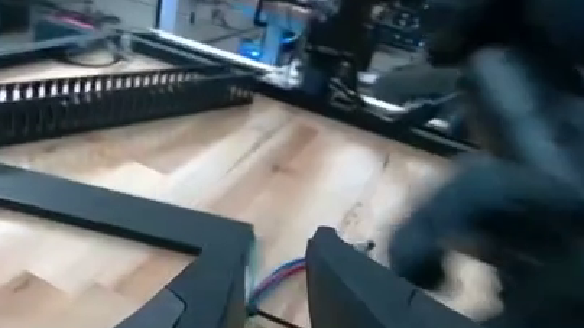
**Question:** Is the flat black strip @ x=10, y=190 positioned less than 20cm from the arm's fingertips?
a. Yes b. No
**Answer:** b

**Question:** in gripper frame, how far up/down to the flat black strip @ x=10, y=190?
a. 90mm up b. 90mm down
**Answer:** b

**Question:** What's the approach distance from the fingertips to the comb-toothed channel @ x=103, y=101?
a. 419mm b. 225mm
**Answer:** a

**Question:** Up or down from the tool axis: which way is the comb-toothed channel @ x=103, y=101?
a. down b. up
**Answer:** a

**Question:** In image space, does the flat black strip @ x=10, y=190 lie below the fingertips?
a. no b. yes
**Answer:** a

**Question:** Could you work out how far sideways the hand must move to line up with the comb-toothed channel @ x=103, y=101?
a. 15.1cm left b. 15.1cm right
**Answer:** a

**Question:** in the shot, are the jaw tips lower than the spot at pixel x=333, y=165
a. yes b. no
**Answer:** a

